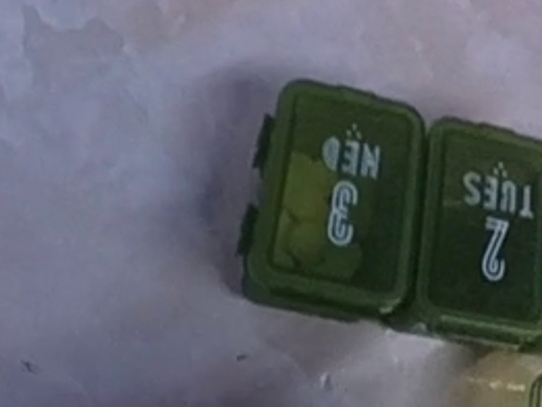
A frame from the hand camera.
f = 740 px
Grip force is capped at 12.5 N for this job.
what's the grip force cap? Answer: 12.5 N
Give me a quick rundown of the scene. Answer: Translucent green compartments with white day lettering sit on a pale, mottled surface, toward the right side of the view. The lettering appears upside down from the camera's side. The left side is mostly bare surface.
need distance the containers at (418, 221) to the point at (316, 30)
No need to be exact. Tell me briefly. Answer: My estimate is 6 centimetres.
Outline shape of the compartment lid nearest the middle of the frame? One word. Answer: Rectangular
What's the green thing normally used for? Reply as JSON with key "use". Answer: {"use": "sorting pills by day of the week"}
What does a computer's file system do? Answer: It organizes how files are stored, named and found on a storage device.
